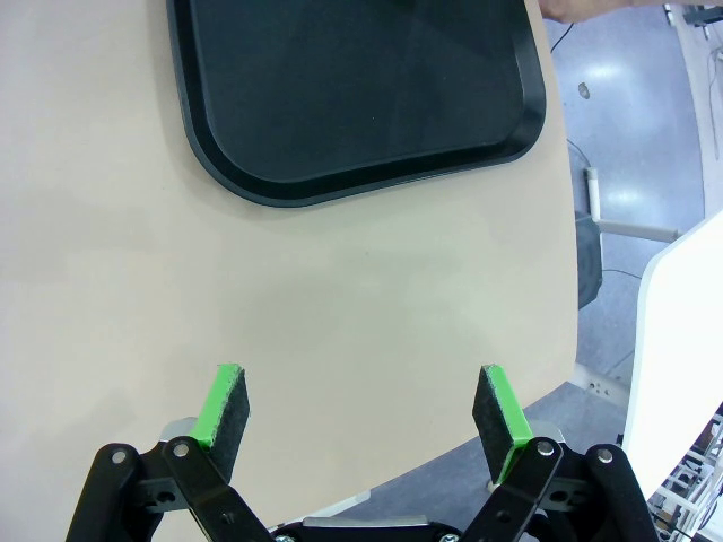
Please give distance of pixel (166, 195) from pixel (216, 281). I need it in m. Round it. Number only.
0.06

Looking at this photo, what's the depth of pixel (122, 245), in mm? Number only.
203

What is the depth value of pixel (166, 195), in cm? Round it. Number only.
21

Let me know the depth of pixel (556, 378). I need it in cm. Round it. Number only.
37

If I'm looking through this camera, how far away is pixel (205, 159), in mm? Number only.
202

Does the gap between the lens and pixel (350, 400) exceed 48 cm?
No

